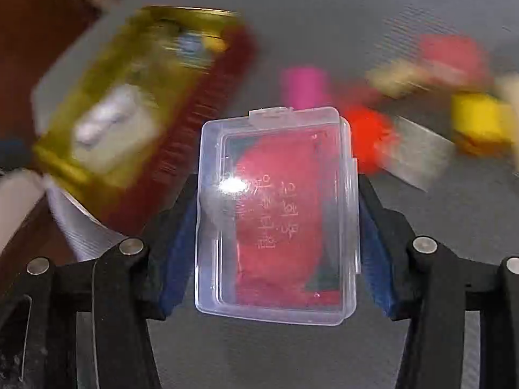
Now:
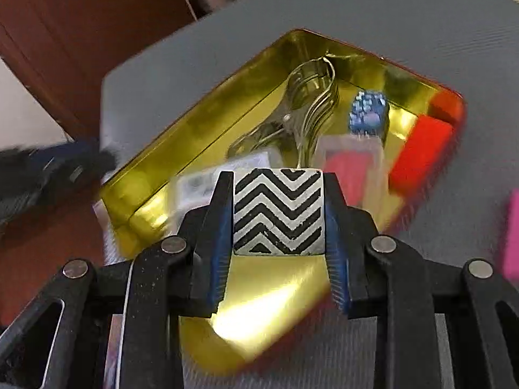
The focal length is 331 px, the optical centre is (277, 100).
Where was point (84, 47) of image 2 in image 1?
[16, 79]
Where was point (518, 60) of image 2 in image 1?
out of view
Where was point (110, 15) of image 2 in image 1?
[31, 46]
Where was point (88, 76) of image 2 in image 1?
[25, 104]
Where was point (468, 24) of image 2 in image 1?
out of view
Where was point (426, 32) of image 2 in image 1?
out of view
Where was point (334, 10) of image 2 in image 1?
out of view
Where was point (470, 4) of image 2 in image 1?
out of view
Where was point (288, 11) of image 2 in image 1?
out of view
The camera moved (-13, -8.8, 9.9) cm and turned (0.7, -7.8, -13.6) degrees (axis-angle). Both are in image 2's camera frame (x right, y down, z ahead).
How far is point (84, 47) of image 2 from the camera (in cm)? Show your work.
Match in image 1: (16, 79)
Lens distortion: too large to triangulate
Depth: about 84.6 cm
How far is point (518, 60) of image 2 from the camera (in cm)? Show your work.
Match in image 1: out of view, so can't triangulate
Depth: about 29.2 cm
